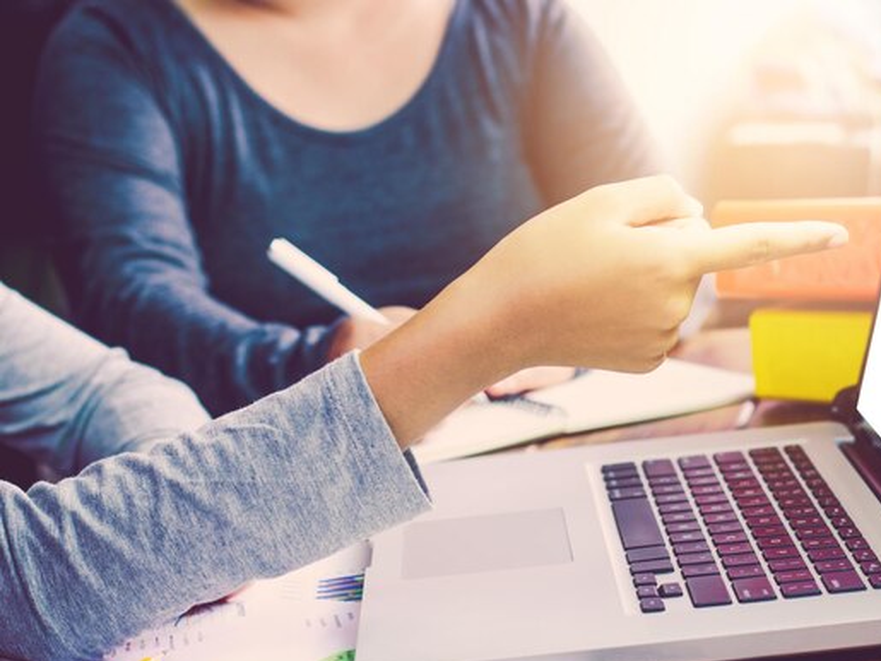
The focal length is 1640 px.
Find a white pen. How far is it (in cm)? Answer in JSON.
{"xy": [327, 285], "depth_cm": 81.1}
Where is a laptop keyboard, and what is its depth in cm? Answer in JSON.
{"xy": [736, 528], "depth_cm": 68.7}
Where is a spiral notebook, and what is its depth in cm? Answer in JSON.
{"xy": [584, 406], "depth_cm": 87.2}
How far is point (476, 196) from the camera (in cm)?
98.0
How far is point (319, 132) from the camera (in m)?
0.946
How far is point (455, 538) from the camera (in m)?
0.716
